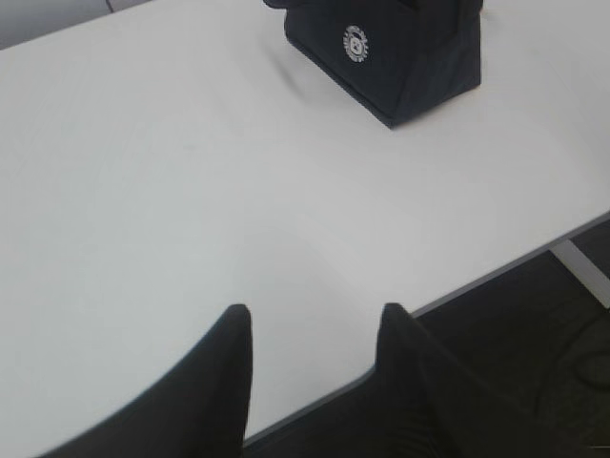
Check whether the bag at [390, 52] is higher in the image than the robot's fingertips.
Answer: yes
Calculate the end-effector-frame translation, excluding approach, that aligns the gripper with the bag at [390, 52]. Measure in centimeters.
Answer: right: 7.4 centimetres and up: 5.8 centimetres
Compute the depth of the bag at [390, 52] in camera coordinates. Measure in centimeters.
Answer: approximately 43.8 centimetres
